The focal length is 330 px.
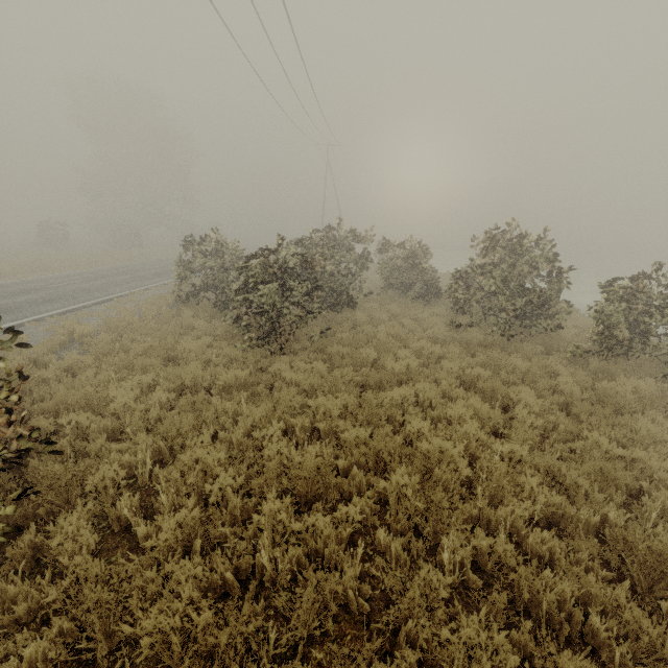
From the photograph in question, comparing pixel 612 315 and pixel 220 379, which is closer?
pixel 220 379

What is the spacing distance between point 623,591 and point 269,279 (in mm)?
8525

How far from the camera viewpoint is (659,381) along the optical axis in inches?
333

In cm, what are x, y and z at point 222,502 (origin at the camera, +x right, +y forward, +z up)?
(-144, 431, -218)

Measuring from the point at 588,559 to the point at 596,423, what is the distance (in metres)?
2.70

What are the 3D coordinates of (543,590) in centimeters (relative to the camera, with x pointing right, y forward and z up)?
(208, 331, -254)

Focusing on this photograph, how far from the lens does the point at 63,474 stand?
4.13m

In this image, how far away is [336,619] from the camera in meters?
3.27

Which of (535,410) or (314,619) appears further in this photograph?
(535,410)

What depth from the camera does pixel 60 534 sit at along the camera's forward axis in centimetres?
390

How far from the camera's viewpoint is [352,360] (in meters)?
8.48

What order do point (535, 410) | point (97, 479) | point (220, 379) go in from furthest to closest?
1. point (220, 379)
2. point (535, 410)
3. point (97, 479)

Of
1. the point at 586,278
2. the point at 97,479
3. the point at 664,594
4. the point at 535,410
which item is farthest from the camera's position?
the point at 586,278

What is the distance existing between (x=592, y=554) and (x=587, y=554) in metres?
0.52

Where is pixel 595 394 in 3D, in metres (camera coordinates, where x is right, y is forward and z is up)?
(5.45, 6.96, -1.25)

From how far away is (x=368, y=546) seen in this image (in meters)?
4.02

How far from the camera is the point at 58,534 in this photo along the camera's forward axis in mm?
3518

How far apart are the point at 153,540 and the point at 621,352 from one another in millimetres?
11256

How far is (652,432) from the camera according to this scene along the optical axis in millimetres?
5535

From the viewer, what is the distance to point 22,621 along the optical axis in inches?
122

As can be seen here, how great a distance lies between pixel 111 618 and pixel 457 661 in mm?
2964

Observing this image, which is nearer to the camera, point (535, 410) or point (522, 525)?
point (522, 525)
